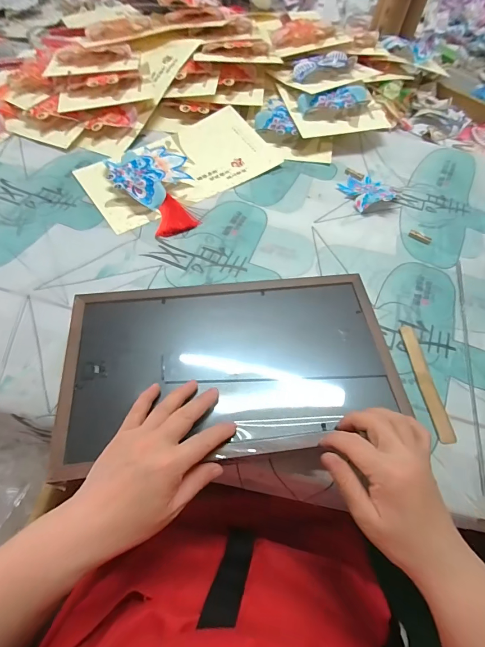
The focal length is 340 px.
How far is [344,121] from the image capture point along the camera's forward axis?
639 millimetres

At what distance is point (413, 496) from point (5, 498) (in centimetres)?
40.6

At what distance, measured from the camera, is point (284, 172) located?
61.3 centimetres

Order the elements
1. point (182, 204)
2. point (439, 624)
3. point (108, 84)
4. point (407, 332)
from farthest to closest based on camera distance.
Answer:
point (108, 84) > point (182, 204) > point (407, 332) > point (439, 624)

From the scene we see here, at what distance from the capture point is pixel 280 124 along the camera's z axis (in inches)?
25.43

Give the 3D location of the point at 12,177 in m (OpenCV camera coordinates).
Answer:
(-0.388, -0.247, 0.577)

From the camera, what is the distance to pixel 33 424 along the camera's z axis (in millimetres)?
376

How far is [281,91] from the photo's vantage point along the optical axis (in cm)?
69.4

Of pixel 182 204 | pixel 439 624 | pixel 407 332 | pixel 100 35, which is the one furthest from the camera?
pixel 100 35

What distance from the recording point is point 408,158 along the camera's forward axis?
25.75 inches

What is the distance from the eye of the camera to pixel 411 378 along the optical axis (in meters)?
0.413

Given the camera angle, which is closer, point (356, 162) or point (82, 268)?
point (82, 268)

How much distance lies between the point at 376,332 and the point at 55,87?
29.27 inches

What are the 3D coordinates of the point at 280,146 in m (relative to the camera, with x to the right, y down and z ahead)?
(0.073, -0.340, 0.650)

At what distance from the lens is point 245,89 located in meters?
0.687

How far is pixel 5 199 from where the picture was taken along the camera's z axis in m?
0.541

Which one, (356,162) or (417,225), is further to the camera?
(356,162)

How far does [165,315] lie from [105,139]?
43.7cm

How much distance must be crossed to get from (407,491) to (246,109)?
2.383 feet

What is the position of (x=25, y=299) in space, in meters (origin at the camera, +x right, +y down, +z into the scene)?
(-0.278, -0.031, 0.441)

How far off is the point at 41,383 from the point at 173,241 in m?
0.258

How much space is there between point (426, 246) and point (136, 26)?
2.543 feet
